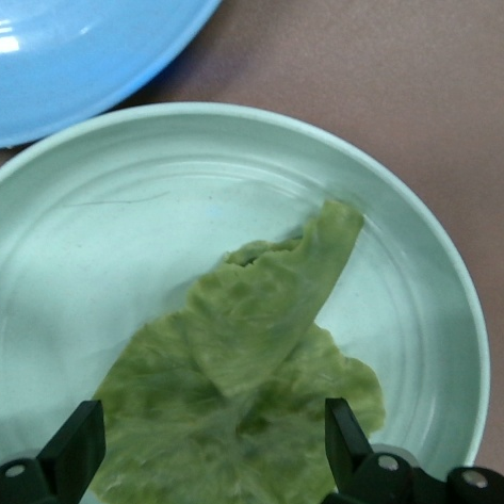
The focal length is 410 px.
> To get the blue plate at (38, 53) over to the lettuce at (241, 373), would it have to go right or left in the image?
right
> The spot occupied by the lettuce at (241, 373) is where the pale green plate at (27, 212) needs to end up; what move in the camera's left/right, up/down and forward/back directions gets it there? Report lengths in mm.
right by 71 mm, down by 57 mm, forward by 11 mm
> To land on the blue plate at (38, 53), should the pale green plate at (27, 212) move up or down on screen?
up
